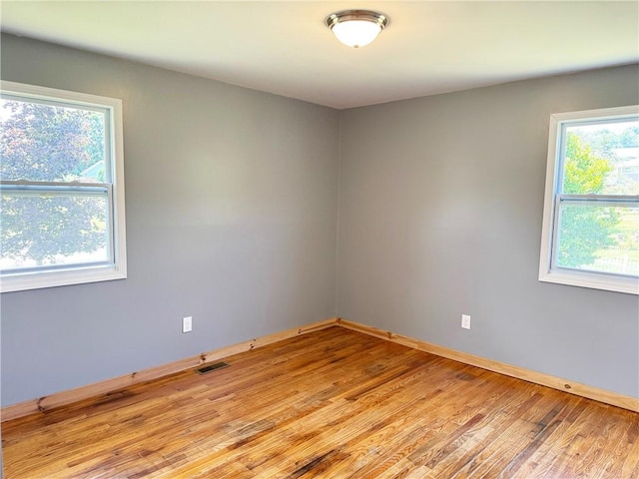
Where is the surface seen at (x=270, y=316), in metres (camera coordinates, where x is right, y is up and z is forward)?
(-0.47, -0.74, 4.14)

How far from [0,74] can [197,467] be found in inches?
98.5

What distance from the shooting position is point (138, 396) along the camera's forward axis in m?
3.03

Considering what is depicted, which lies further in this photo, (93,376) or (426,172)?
(426,172)

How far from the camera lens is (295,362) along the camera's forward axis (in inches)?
146

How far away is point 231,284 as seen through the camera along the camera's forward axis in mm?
3799

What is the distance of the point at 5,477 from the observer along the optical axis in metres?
2.15

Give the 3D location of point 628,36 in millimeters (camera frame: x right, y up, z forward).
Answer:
(1683, 1107, 2354)

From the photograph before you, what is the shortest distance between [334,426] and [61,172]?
7.88 ft

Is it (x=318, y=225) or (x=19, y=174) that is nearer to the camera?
(x=19, y=174)

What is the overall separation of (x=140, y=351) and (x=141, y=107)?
5.93 feet

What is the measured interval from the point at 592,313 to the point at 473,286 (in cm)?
89

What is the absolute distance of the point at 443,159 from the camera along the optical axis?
12.5 ft

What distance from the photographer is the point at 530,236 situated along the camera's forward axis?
11.0 feet

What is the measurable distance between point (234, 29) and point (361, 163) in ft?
7.55

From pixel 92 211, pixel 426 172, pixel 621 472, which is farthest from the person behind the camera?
pixel 426 172

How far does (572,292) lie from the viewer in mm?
3180

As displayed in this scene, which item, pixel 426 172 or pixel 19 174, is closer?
pixel 19 174

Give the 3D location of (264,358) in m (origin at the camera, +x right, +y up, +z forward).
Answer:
(-0.48, -1.04, 3.78)

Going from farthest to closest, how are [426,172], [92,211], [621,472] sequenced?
[426,172], [92,211], [621,472]

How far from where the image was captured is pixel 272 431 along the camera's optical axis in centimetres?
262

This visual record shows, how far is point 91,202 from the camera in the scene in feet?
9.73

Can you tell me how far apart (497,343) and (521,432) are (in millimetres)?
1007
